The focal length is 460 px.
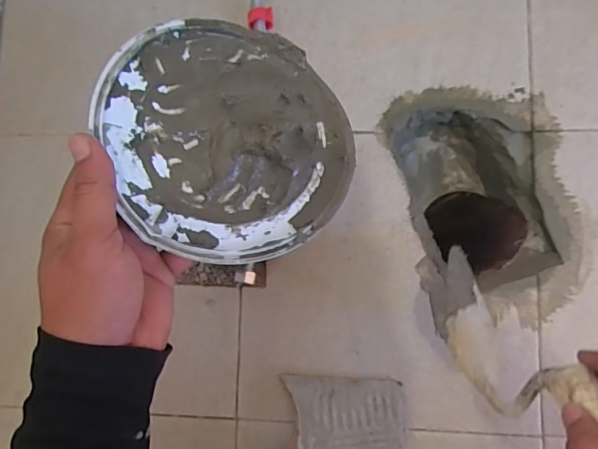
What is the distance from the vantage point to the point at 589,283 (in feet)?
1.460

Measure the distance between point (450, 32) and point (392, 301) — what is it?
28.9 centimetres

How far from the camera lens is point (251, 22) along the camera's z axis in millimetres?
487

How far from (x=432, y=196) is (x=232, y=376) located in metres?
0.305

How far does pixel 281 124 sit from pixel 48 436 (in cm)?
21.9

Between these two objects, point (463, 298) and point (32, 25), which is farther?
point (32, 25)

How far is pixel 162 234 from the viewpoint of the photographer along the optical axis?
27.4cm

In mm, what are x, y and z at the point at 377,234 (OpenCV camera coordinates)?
(81, 10, 470)

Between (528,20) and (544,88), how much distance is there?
7.5 centimetres

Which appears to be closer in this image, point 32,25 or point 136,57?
point 136,57

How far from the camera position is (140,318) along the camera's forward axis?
258mm

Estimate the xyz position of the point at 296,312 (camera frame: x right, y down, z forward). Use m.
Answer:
(-0.002, 0.091, 0.474)

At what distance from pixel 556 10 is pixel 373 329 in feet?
1.258

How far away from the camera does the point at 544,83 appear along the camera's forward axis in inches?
18.62

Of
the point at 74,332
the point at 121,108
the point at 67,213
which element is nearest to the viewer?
the point at 74,332

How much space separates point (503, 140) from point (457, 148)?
0.197ft

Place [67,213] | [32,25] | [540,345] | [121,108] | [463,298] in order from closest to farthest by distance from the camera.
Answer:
[67,213]
[121,108]
[463,298]
[540,345]
[32,25]

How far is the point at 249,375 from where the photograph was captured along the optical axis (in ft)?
1.549

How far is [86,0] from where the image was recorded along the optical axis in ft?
1.703

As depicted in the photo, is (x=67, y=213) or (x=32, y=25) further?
(x=32, y=25)

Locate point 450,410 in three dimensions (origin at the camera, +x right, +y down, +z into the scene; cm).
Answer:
(14.7, 18.1, 44.5)

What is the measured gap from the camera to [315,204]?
0.994ft

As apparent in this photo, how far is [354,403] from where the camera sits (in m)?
0.439
